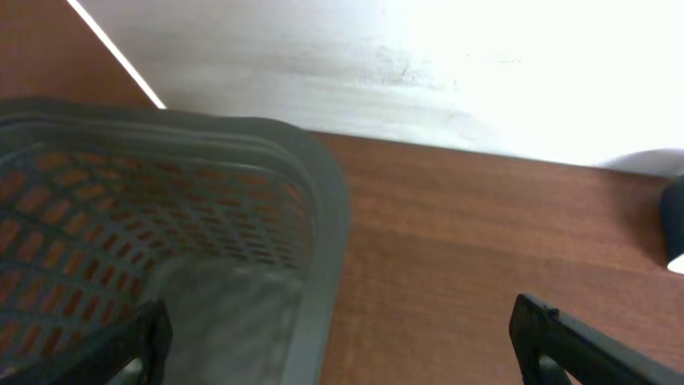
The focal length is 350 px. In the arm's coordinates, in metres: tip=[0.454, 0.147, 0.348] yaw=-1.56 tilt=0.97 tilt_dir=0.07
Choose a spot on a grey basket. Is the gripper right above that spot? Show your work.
Grey basket: pixel (176, 206)
Going straight down, the gripper lands at: (366, 370)
Gap right in the image ≈ -0.174 m
Gap up in the image ≈ 0.132 m
Image right, in the arm's axes = (cos(yaw), sin(yaw)) = (cos(-1.56), sin(-1.56)) = (0.011, -1.000)
Image up, in the arm's axes = (-sin(yaw), cos(yaw)) = (1.000, 0.011)
Move = gap right · image right + gap up · image up = -0.174 · (0.011, -1.000) + 0.132 · (1.000, 0.011) = (0.130, 0.175) m
New position = tip + move = (0.454, 0.147) + (0.130, 0.175) = (0.584, 0.322) m
Length of the move = √(0.130² + 0.175²) = 0.218 m
Lined up (within 0.02 m)? 0.218 ≥ 0.02, so no
